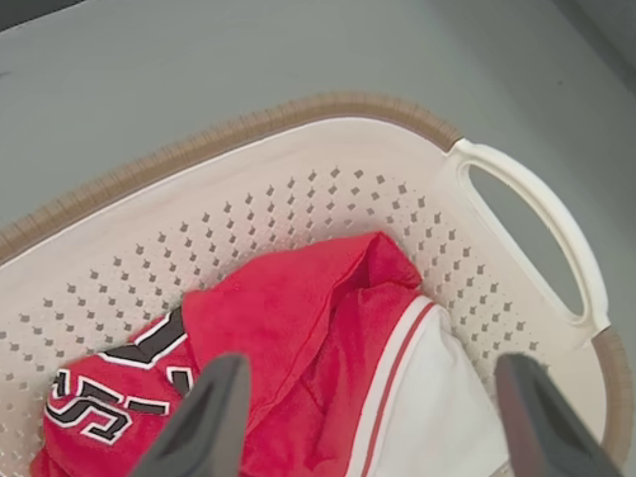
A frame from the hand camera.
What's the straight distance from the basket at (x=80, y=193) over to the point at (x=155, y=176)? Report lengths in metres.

0.030 metres

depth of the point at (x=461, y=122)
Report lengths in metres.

0.503 metres

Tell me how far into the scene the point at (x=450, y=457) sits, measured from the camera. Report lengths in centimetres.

33.1 centimetres

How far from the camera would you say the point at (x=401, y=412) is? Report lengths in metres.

0.343 metres

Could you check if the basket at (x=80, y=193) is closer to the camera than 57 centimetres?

yes

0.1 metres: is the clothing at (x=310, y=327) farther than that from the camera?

yes

